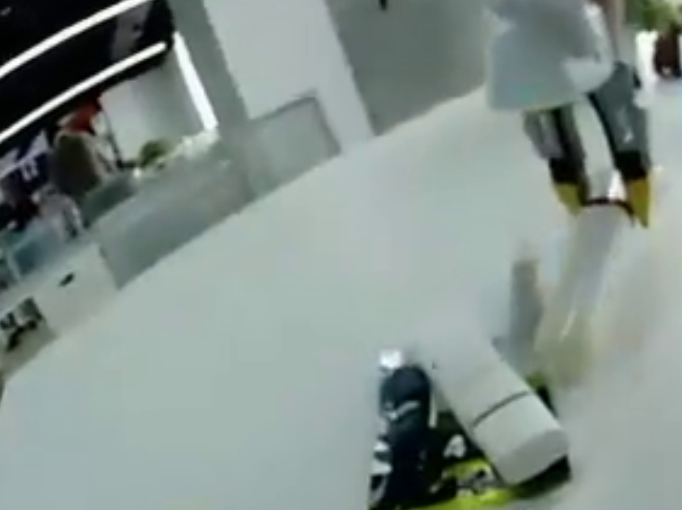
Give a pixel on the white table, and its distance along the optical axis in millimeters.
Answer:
[224,414], 435 millimeters

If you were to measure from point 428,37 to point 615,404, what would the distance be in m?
3.006

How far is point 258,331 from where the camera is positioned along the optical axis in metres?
0.551

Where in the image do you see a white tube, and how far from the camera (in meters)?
(496,409), 0.254 meters

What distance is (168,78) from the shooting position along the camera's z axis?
5053 millimetres

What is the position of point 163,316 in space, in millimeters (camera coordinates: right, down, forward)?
(-274, 88, 753)

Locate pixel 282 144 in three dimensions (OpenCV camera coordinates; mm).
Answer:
(-244, -444, 2045)

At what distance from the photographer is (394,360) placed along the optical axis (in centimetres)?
38.8

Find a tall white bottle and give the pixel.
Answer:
(576, 292)

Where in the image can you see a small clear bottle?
(527, 292)

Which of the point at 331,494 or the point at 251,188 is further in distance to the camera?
the point at 251,188

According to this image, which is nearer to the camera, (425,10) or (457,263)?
(457,263)

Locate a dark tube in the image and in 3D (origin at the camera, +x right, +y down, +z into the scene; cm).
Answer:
(408, 409), at (4.4, 10.3, 33.1)

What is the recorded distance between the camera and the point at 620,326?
1.018 ft

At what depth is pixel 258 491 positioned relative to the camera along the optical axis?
32.6 centimetres

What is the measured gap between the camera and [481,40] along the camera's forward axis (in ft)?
8.588

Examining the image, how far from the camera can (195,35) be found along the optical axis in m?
2.692

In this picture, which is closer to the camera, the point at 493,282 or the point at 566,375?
the point at 566,375

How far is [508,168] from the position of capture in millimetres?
687

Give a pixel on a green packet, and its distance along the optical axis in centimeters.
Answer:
(455, 491), 25.3 centimeters

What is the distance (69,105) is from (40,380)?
15.592 ft

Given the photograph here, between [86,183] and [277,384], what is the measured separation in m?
3.821

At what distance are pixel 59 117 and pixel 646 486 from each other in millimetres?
5546
